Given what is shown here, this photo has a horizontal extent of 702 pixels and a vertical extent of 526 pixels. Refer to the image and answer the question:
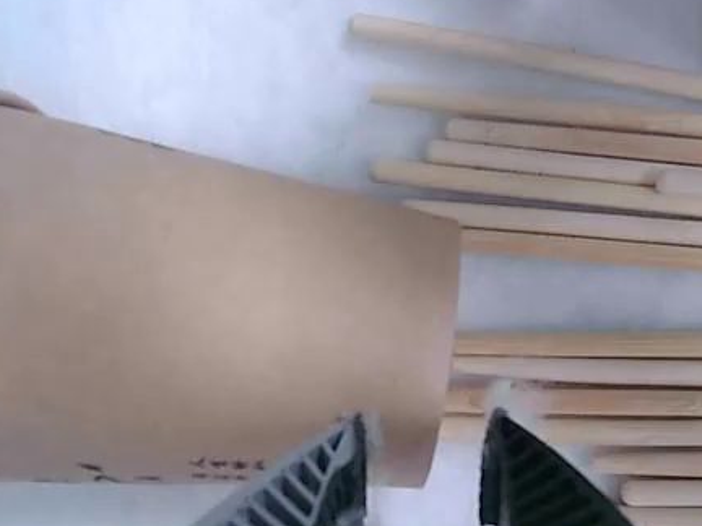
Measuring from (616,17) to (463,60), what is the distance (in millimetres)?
36

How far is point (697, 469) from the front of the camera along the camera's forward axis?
161 mm

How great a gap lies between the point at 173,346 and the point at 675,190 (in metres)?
0.116

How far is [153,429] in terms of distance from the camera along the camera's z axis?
0.138 m

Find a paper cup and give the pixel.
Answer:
[164, 331]

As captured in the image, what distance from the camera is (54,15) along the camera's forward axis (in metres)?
0.198

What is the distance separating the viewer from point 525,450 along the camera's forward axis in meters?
0.114

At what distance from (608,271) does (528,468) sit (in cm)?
7.6

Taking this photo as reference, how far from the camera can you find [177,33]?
193 mm

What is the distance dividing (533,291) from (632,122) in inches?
1.78

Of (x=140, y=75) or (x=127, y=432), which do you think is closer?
(x=127, y=432)

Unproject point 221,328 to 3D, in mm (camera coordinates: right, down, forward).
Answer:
(-23, 12, 135)

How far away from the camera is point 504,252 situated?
0.173 meters

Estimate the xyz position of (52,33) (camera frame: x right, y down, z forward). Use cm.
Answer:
(-7.5, -5.7, 19.7)

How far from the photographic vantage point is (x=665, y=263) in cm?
16.6

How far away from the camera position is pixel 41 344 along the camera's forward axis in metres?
0.135
